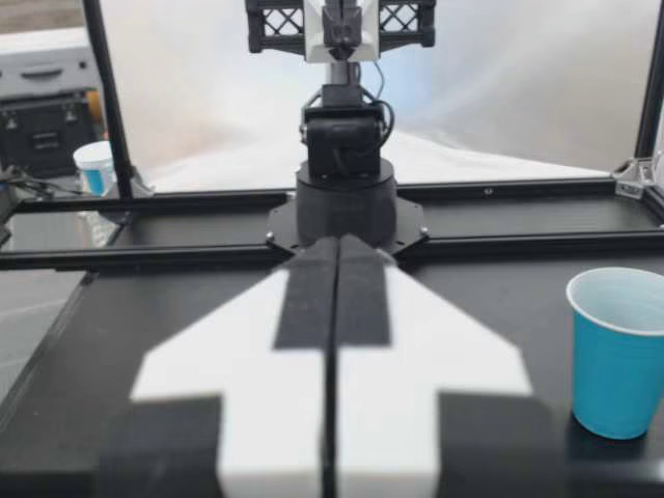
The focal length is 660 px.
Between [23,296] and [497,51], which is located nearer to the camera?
[23,296]

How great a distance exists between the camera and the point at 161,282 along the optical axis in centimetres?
78.3

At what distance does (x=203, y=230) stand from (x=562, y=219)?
1.613 feet

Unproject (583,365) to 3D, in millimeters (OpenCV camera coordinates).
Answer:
(201, 84, 521)

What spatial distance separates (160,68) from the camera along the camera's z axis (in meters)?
0.912

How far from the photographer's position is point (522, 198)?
0.973 meters

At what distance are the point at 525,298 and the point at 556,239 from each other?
134 millimetres

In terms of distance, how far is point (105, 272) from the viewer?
0.810 meters

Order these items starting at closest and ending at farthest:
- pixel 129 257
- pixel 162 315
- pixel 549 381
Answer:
pixel 549 381 → pixel 162 315 → pixel 129 257

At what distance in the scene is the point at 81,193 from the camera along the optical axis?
3.320 ft

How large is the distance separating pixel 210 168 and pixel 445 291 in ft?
1.407

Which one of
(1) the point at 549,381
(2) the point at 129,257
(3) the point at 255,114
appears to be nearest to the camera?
(1) the point at 549,381

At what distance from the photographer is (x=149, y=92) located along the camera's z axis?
92.6 centimetres

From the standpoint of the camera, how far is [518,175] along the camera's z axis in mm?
1017

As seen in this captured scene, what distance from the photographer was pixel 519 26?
3.003 ft

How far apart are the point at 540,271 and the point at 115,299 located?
1.618 feet

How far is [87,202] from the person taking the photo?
3.168 feet

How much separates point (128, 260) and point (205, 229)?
0.402 ft

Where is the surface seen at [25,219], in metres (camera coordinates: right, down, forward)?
(-0.443, -0.058, 0.962)

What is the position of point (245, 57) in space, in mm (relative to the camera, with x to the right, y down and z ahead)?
(-116, -279, 915)

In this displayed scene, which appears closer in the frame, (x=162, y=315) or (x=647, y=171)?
(x=162, y=315)

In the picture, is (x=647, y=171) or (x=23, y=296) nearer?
(x=23, y=296)

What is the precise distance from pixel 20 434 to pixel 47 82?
2114 mm
